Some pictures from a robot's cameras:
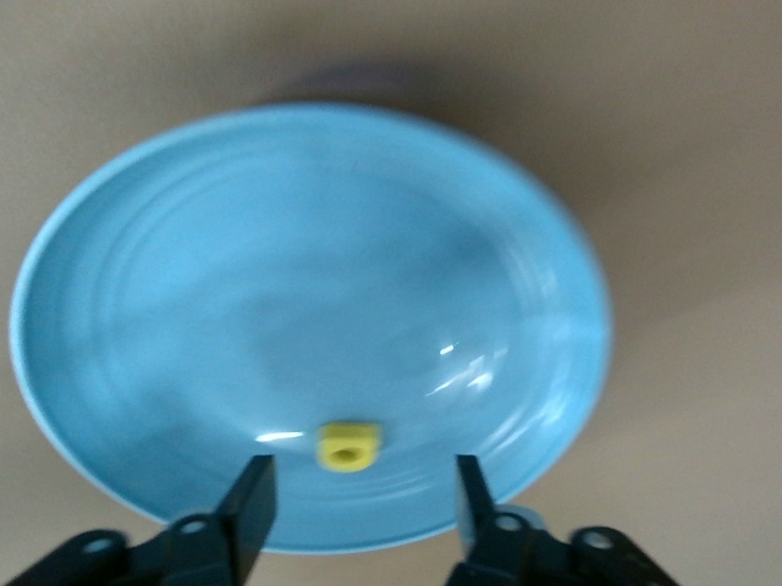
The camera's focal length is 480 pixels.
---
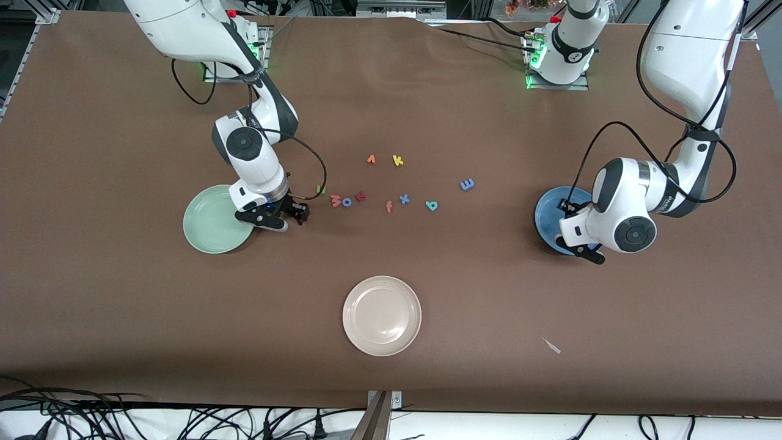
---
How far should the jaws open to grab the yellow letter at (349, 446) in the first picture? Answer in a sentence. To fit around the yellow letter at (349, 446) in the first picture, the fingers should spread 2.8 cm.
